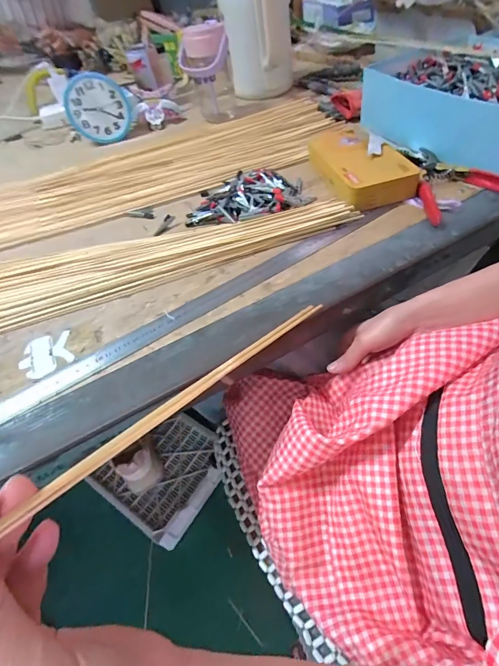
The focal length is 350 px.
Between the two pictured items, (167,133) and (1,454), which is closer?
(1,454)

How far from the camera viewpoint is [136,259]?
0.467 metres

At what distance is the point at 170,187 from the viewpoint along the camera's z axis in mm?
578

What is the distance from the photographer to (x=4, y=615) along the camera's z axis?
11.3cm

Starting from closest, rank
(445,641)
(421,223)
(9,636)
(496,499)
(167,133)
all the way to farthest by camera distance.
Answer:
(9,636) < (496,499) < (445,641) < (421,223) < (167,133)

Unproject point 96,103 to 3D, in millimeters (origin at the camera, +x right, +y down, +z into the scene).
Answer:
(-290, -448, 701)

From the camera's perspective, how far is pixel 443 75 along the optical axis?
1.911ft

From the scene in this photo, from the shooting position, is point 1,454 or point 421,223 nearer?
point 1,454

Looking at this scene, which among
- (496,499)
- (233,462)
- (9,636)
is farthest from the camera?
(233,462)

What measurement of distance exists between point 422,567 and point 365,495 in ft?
0.241

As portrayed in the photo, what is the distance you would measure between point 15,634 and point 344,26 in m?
1.341

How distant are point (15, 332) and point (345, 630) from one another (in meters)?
0.448

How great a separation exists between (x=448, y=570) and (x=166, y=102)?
92.3 cm

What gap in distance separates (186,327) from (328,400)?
188mm

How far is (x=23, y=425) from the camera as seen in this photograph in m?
0.348

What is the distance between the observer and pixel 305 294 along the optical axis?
0.390m

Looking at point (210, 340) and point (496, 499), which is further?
point (210, 340)

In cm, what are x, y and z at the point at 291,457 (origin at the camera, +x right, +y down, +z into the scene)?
(4.4, 12.0, 34.8)

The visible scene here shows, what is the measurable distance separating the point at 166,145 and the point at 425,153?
0.462m

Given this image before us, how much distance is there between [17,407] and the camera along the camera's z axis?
1.193 feet

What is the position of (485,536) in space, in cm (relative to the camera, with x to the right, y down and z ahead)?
(18.1, 15.3, 25.7)

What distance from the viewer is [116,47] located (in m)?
1.081

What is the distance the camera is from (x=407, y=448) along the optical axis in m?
0.323
